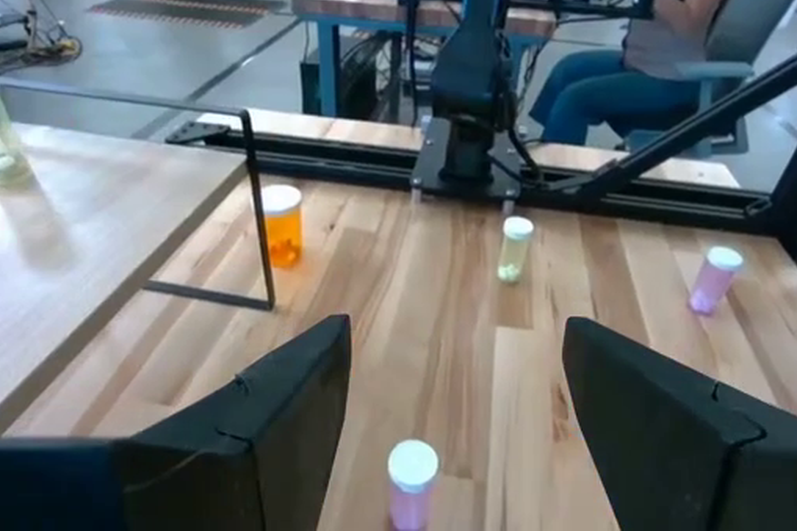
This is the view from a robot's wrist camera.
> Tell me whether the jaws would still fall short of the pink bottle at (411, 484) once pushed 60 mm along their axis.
Yes
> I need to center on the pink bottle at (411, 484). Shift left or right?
left
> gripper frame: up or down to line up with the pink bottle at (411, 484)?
Down
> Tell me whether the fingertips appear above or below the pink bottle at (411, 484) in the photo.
Above
